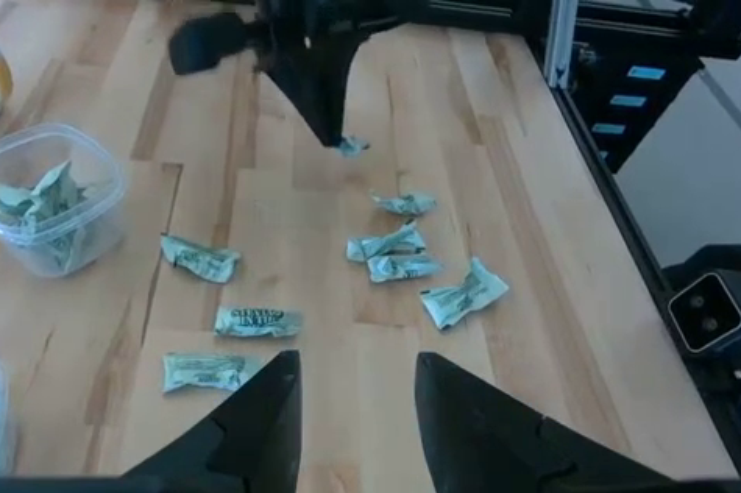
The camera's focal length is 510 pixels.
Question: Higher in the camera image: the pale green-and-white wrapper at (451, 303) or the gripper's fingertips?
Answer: The pale green-and-white wrapper at (451, 303)

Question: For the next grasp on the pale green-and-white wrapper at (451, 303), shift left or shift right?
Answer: Right

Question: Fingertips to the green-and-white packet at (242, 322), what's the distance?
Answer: 20.9 cm

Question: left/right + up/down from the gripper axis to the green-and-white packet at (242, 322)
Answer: 5.5 cm to the left; 7.2 cm down

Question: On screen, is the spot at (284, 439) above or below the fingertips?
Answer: Below

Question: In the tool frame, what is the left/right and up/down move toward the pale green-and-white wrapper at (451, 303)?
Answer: 8.2 cm to the right; 7.3 cm down

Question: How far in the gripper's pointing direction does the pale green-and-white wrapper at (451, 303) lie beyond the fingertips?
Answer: 22.2 cm

